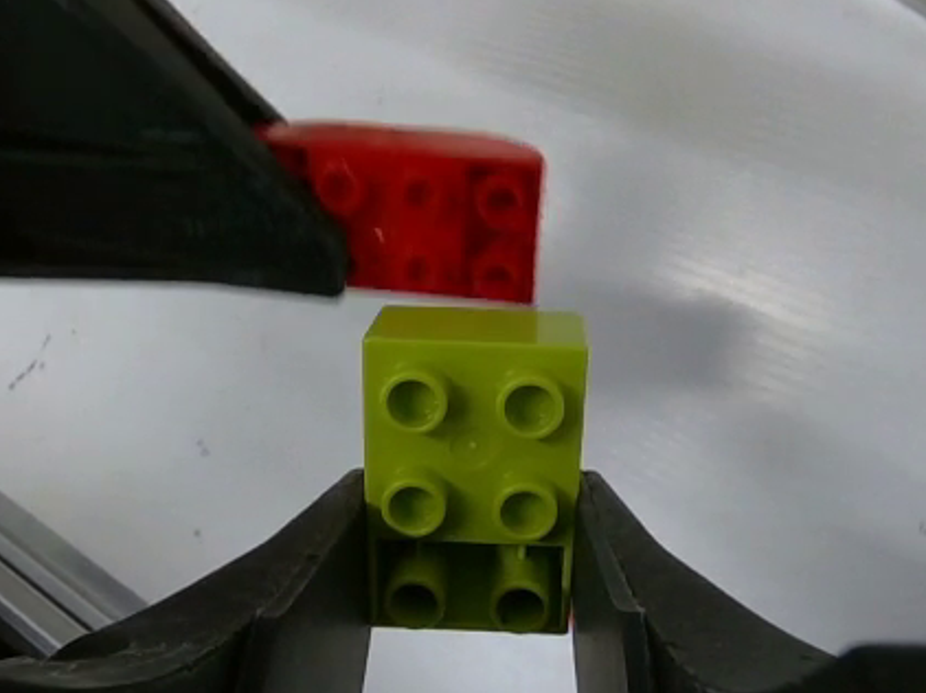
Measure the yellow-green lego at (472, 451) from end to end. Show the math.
Actual size ≈ 5.0 cm
Edge pixels: (467, 628), (477, 311)
Apparent size = √((477 - 467)² + (628 - 311)²) = 317 px
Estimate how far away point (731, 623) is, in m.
0.081
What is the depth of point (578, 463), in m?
0.123
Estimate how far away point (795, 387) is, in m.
0.306
